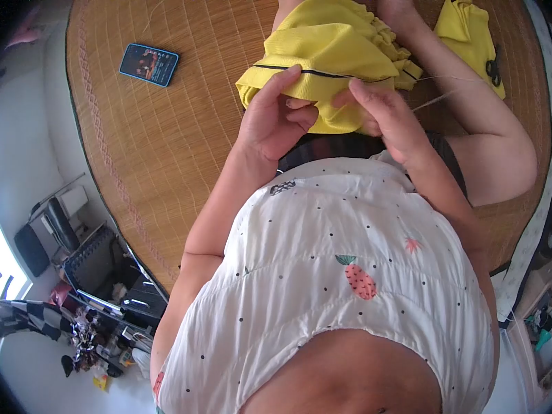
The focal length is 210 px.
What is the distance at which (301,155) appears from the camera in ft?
1.002

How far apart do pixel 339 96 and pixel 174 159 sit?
0.406 metres

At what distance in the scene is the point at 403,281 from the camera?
141 mm

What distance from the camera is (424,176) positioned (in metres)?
0.205

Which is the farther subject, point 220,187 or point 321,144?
point 321,144

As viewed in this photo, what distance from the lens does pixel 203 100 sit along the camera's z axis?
15.77 inches

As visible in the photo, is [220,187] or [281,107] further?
[220,187]

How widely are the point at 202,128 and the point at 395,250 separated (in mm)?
442

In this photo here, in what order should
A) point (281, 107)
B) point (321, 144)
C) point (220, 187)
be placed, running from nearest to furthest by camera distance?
point (281, 107) → point (220, 187) → point (321, 144)

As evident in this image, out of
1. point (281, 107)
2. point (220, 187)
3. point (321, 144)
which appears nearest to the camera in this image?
point (281, 107)

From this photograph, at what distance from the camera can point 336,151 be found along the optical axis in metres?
0.288

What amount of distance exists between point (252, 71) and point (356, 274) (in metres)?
0.275

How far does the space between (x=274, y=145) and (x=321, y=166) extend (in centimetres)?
7.3

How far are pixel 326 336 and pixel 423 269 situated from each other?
97 mm

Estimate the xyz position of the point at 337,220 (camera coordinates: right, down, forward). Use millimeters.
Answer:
(54, 12, 183)

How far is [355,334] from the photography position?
0.122 meters

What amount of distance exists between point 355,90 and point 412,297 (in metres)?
0.197

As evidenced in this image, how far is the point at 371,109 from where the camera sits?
18.4 cm

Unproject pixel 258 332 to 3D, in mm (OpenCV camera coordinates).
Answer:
(-13, 86, 128)

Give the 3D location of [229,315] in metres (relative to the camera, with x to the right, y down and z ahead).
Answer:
(-0.033, 0.076, 0.134)

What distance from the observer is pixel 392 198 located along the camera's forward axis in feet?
0.737

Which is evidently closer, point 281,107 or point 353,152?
point 281,107

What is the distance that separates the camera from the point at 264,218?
0.619ft
